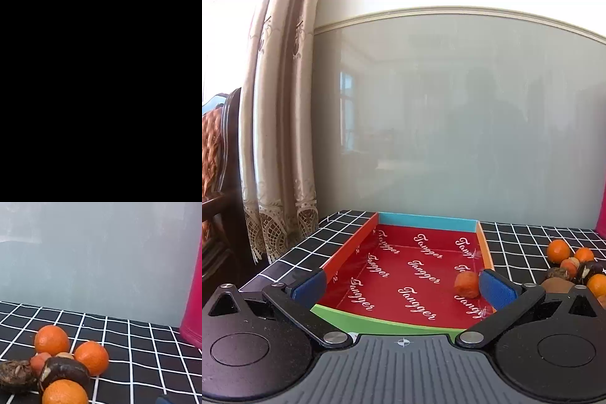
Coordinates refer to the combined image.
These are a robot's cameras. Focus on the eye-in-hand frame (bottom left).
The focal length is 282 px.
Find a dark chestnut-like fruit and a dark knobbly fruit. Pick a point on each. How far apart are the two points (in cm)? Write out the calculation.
Dark chestnut-like fruit: pixel (66, 371), depth ≈ 25.1 cm
Dark knobbly fruit: pixel (15, 377), depth ≈ 26.4 cm
Difference in the image plane ≈ 4.9 cm
Depth difference = 26.4 - 25.1 = 1.3 cm
Total distance = √(difference in the image plane² + depth difference²) = √(4.9² + 1.3²) = 5.1 cm
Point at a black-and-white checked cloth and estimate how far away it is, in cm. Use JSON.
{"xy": [185, 375], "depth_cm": 33.6}
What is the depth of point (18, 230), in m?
0.510
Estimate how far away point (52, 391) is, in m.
0.231
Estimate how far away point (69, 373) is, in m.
0.251
